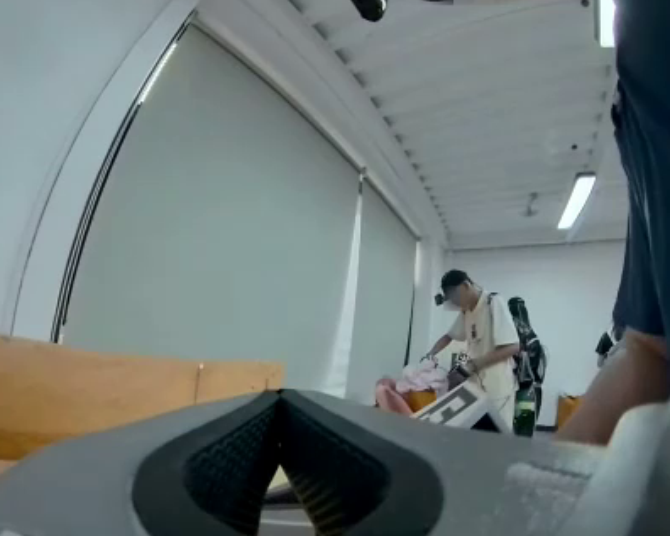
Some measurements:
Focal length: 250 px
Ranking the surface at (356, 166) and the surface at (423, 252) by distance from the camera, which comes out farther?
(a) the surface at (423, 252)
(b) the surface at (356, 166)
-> a
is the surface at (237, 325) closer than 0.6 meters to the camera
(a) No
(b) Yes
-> a
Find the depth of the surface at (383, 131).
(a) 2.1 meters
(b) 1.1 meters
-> a
